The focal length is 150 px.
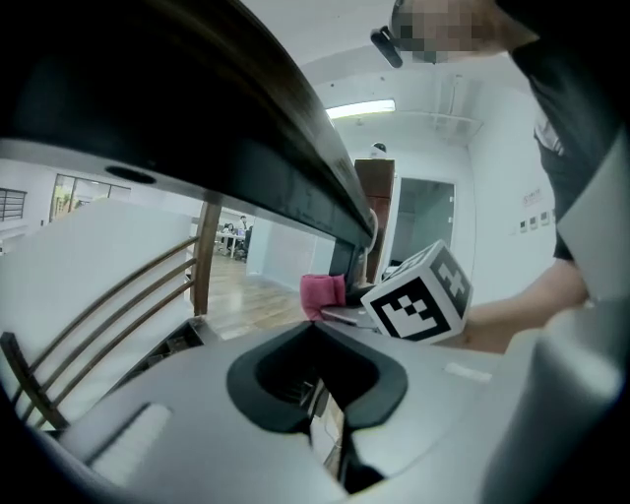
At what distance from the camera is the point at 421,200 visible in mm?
1734

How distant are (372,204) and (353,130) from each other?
2.749 m

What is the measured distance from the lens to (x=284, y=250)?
9.121 ft

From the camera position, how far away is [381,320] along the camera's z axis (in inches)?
4.07

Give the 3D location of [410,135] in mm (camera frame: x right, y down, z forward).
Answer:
(1546, -1835, 1722)

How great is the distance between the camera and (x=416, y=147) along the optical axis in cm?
169.4

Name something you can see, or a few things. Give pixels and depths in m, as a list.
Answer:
- cloth (323, 292): 0.200 m
- rail (204, 258): 1.056 m

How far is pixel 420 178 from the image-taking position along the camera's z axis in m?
1.686

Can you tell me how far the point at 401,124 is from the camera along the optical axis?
177.3cm

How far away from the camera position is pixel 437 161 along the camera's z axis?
155.3cm

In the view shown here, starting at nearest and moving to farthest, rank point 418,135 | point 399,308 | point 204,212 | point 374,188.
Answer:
point 399,308
point 374,188
point 204,212
point 418,135

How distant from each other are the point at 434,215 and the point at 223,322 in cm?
271.5

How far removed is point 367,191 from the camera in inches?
15.88

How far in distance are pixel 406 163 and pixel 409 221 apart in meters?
0.882

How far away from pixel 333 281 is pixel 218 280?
2.431 meters

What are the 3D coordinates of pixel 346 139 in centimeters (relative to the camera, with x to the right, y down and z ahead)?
(61.2, -200.1, 223.1)

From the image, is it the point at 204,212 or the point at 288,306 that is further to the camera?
the point at 288,306

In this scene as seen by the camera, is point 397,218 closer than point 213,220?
No
